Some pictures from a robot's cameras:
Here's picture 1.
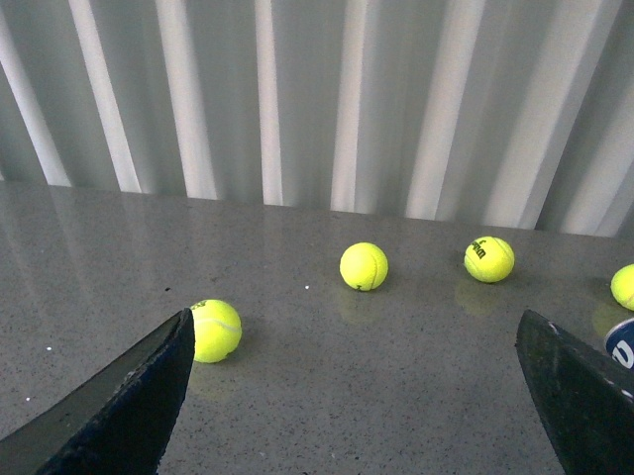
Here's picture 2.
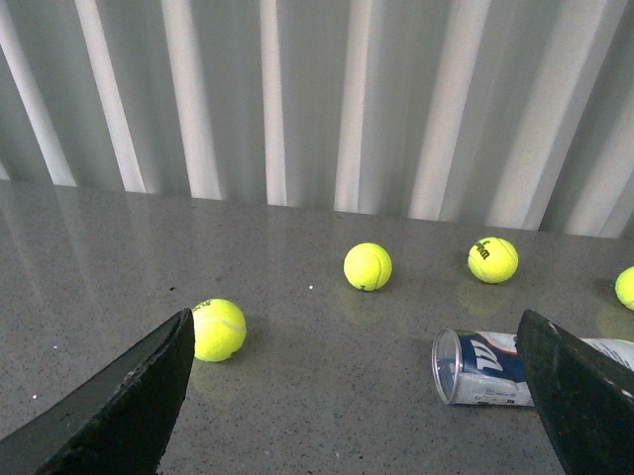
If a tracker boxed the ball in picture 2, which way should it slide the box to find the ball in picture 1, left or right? left
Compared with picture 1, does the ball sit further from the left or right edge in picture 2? left
